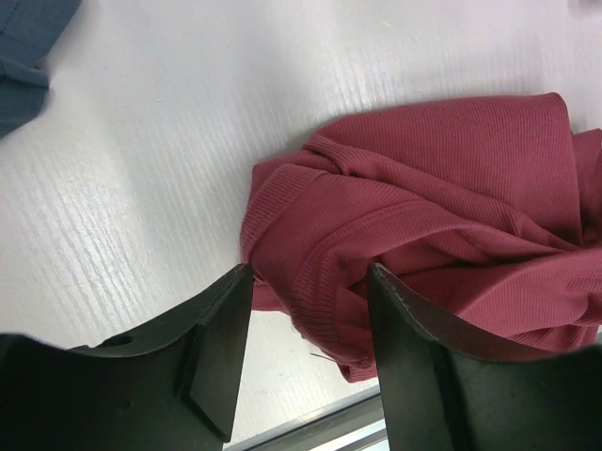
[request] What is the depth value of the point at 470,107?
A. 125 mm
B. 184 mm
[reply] B
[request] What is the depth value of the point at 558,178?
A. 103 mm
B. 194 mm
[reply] B
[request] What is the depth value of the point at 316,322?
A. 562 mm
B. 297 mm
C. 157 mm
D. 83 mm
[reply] C
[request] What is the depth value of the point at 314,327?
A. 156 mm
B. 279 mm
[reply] A
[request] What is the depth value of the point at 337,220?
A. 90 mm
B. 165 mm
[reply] B
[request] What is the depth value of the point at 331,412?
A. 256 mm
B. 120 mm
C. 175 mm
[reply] A
